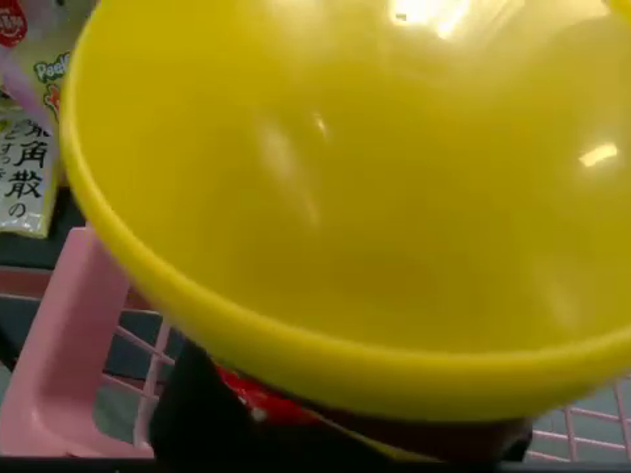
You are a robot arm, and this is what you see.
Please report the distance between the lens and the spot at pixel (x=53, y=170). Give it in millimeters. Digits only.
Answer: 432
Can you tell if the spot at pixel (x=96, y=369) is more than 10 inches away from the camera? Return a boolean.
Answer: False
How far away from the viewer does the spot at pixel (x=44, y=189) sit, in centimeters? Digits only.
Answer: 42.5
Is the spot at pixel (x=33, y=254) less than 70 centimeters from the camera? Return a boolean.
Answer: True
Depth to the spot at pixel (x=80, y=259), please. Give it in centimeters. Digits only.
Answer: 13.6
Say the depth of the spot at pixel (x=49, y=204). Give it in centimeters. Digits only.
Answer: 41.9
